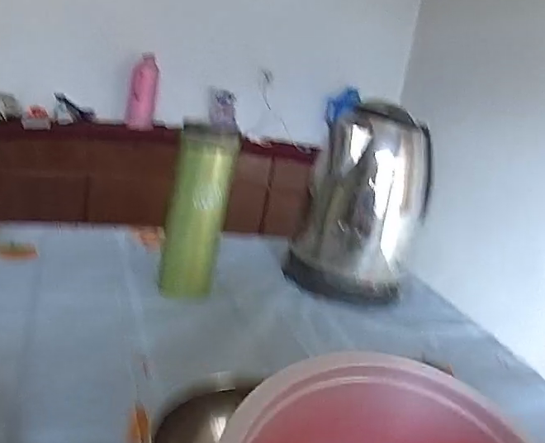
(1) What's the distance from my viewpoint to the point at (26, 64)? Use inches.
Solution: approx. 86.9 inches
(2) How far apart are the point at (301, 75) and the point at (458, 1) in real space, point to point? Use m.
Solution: approx. 0.946 metres
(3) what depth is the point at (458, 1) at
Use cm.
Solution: approx. 240.1 centimetres
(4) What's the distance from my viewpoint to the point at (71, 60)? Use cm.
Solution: approx. 227.6 centimetres
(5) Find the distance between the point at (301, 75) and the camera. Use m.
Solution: approx. 2.653 metres
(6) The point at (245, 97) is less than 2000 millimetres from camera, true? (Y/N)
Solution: N
